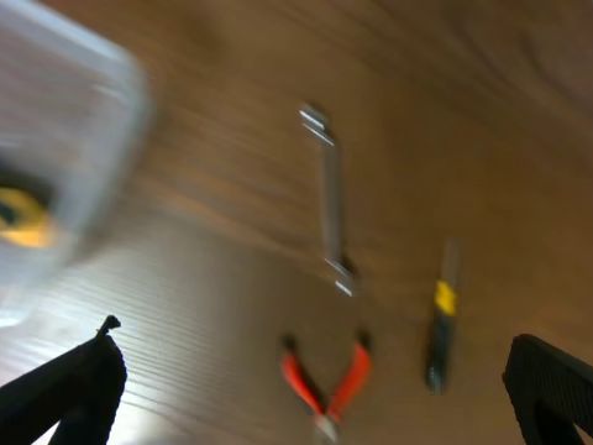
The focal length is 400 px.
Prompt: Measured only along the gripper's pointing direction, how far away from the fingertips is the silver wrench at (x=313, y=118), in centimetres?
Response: 28.6

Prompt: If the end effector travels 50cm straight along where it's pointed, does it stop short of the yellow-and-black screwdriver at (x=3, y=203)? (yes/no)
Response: no

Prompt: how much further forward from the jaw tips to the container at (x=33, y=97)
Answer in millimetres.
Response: 255

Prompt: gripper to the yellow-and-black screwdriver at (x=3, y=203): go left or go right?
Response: left

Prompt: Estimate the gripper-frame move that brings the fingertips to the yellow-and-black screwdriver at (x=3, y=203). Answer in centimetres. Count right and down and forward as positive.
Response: [-23.9, 4.4, 21.0]

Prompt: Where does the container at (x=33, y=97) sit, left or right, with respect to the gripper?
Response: left

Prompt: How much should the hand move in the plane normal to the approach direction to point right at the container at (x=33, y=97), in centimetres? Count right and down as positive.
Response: [-22.3, -2.9]

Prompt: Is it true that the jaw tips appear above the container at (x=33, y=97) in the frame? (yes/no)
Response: no

